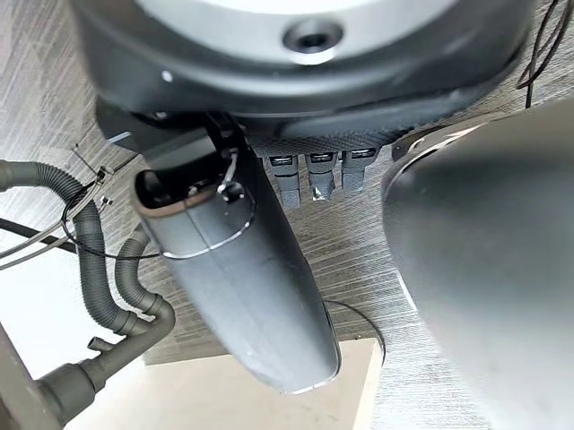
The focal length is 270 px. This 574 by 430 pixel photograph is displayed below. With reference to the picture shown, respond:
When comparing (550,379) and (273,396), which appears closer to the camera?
(550,379)

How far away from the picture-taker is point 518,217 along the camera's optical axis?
0.087 m

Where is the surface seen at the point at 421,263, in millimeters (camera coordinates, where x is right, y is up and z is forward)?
(64, -18, 128)

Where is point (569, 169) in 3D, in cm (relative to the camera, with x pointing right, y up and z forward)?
(8.2, 1.6, 7.7)

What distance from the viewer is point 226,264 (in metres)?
0.066

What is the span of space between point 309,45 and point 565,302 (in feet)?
0.313

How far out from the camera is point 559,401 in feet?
0.250

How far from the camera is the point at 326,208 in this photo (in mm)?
716

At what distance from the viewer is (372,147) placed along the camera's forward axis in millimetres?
92

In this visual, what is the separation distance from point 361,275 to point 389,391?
35.3 cm

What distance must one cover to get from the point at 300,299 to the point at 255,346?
1.9 cm

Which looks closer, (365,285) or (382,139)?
(382,139)

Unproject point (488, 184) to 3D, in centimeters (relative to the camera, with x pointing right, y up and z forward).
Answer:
(7.3, 1.5, 9.8)

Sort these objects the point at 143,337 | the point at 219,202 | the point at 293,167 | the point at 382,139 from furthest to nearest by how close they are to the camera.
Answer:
the point at 143,337 > the point at 293,167 > the point at 382,139 > the point at 219,202

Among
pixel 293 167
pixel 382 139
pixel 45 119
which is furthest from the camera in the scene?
pixel 45 119

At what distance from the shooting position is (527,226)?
0.084m

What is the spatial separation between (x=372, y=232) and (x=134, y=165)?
910 mm

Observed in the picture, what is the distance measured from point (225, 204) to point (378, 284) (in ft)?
2.343

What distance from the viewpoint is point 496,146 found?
10.1 cm

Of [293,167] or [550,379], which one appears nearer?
[550,379]

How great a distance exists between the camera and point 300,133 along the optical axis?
0.066m

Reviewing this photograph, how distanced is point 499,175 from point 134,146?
0.114 metres

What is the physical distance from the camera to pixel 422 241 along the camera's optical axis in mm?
127
